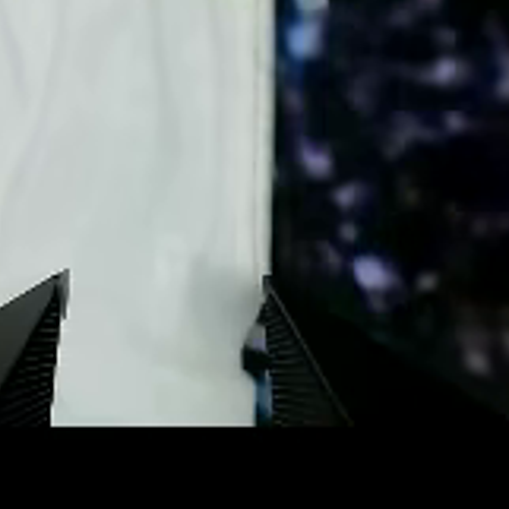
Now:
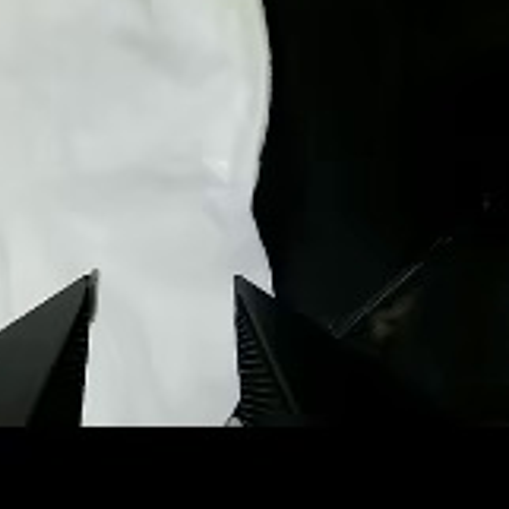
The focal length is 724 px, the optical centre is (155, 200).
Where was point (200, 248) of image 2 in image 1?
out of view
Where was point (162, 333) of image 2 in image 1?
out of view
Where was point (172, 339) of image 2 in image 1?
out of view
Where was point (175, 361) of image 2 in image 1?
out of view
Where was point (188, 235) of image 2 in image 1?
out of view
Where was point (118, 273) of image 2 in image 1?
out of view
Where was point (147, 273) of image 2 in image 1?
out of view
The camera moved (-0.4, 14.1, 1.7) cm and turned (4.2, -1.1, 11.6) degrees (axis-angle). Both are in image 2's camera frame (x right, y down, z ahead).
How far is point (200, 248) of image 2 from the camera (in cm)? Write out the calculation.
Same point in image 1: out of view, so can't triangulate
Depth by eye ≈ 25.5 cm
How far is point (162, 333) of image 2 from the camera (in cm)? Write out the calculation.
Same point in image 1: out of view, so can't triangulate
Depth by eye ≈ 27.7 cm
